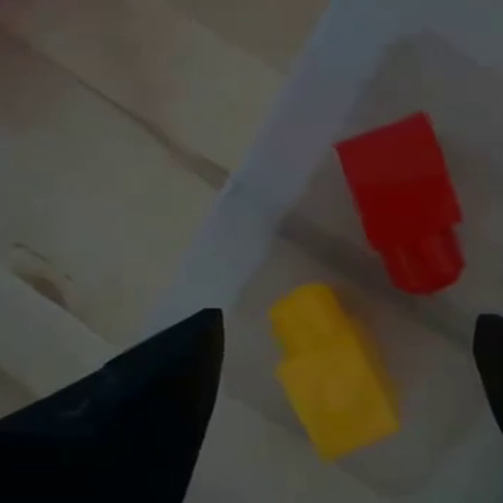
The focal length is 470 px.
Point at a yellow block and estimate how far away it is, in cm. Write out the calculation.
Pixel: (334, 373)
Opposite edges: (291, 293), (366, 444)
Size in pixels = √((366 - 291)² + (444 - 293)²) = 169 px
Actual size ≈ 6.0 cm
Distance from the camera = focal length · actual size / size in pixels = 470 · 6.0 / 169 = 16.7 cm
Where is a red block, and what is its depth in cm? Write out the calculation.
Pixel: (406, 201)
Opposite edges: (380, 126), (437, 290)
Size in pixels = √((437 - 380)² + (290 - 126)²) = 174 px
Actual size ≈ 5.8 cm
Distance from the camera = focal length · actual size / size in pixels = 470 · 5.8 / 174 = 15.7 cm
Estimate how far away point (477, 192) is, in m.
0.183
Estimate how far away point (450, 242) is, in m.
0.158
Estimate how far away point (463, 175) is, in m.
0.183
